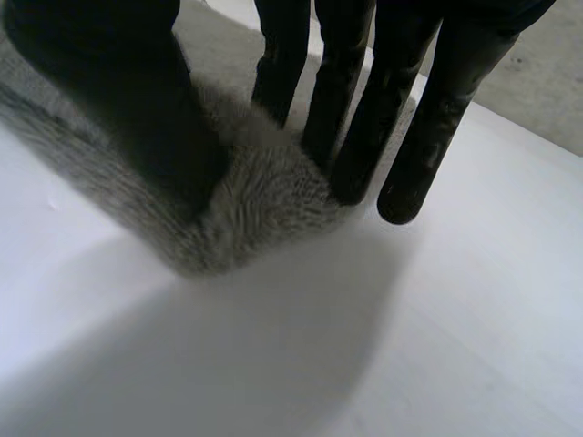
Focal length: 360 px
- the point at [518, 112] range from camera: 22 inches
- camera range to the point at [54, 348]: 4 inches
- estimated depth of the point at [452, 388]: 5 inches
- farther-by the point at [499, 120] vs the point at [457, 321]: 15 inches
